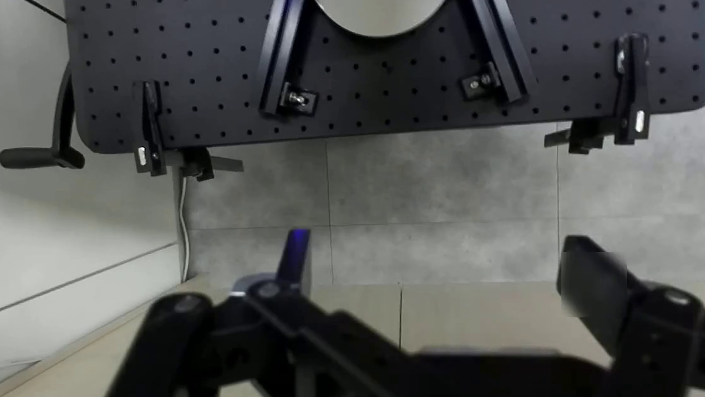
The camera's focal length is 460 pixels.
| closer to viewer the spot at column 475, row 372 vs the spot at column 171, row 199 | spot at column 475, row 372 |
| camera-to-spot at column 49, row 333 distance (centimetres) | 78.3 |
| depth reading for the spot at column 436, row 12 (centimetres) | 47.2 |
| the spot at column 38, row 40 camera range (centimetres) | 77.7 |
| proximity winner the spot at column 637, row 23 vs the spot at column 667, row 275 | spot at column 637, row 23 |
| Distance (the spot at column 475, row 372, the spot at column 171, row 199) (centimetres) | 126.2 |
| range the spot at column 637, row 23 to the spot at column 49, row 333 (centimetres) | 94.2 |
